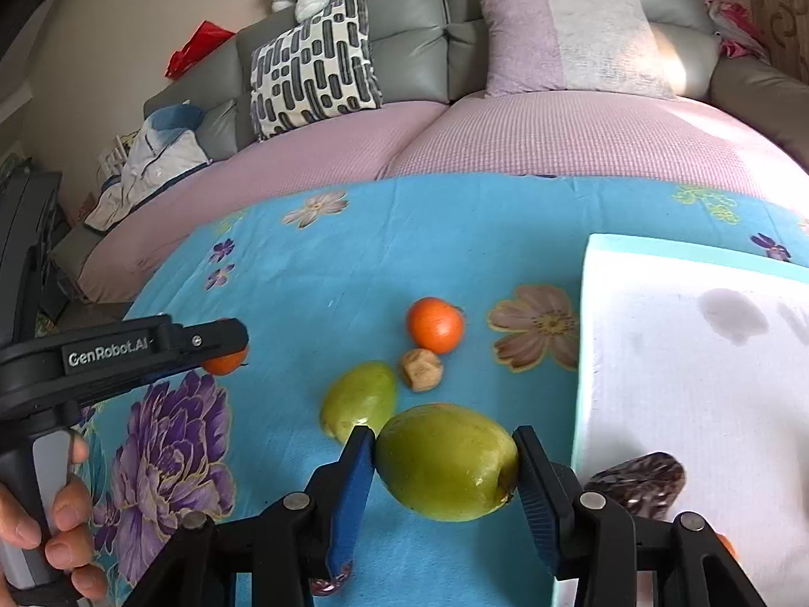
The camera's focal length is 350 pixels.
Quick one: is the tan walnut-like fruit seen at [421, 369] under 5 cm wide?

Yes.

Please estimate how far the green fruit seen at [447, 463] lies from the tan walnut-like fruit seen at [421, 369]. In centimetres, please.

Just about 9.8 cm.

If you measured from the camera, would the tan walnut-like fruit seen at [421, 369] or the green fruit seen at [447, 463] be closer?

Closer: the green fruit

